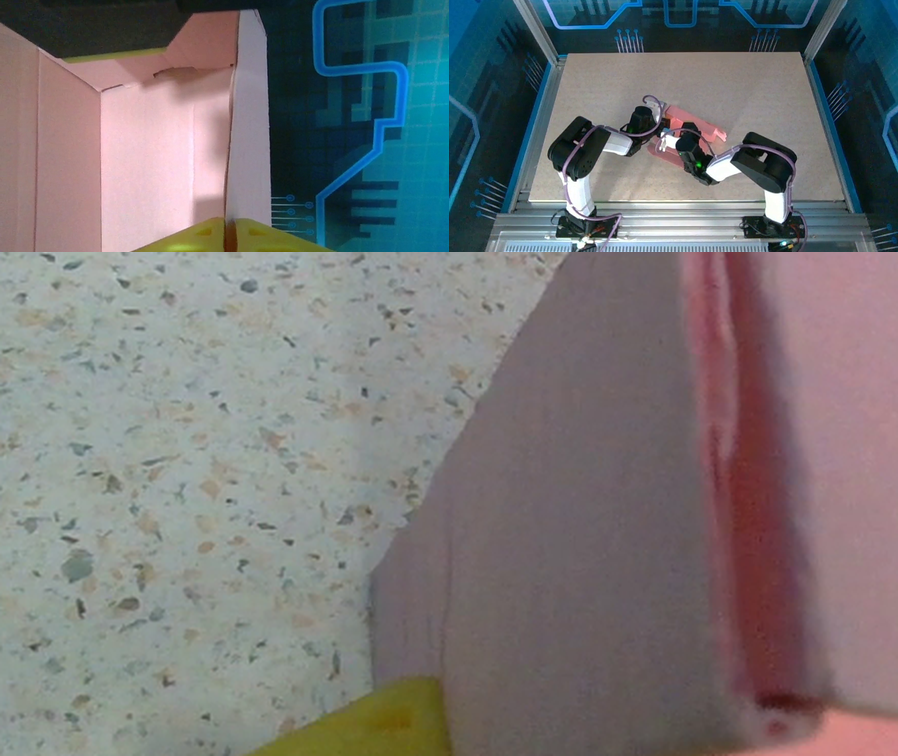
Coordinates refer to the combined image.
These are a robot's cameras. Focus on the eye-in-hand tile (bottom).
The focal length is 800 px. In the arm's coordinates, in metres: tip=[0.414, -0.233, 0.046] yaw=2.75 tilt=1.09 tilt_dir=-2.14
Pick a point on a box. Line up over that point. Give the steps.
Box: at (864, 459)
Spot straight below the gripper: (466, 725)
Offset right in the picture ≈ -0.002 m
Offset up in the picture ≈ -0.003 m
Picture right, in the arm's axes = (cos(yaw), sin(yaw)) = (cos(2.75), sin(2.75)) = (-0.924, 0.382)
Picture up, in the arm's axes = (-sin(yaw), cos(yaw)) = (-0.382, -0.924)
Move = offset right · picture right + offset up · picture up = -0.002 · (-0.924, 0.382) + (-0.003) · (-0.382, -0.924) = (0.003, 0.002) m
Target = tip + move = (0.414, -0.233) + (0.003, 0.002) = (0.417, -0.231) m
Length of the move = √(0.003² + 0.002²) = 0.004 m
Already lined up (within 0.02 m)? 0.004 < 0.02, so yes
